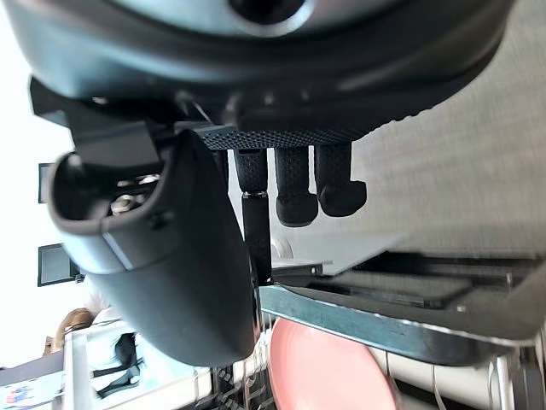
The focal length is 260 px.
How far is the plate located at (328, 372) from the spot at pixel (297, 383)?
roughly 6cm
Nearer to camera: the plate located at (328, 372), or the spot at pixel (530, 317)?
the spot at pixel (530, 317)
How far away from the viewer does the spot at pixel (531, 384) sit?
roughly 17cm
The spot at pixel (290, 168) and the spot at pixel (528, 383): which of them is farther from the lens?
the spot at pixel (528, 383)
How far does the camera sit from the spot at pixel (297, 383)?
roughly 35cm
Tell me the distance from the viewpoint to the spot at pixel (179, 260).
roughly 5cm
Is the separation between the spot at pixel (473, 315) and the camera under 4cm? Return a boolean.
false
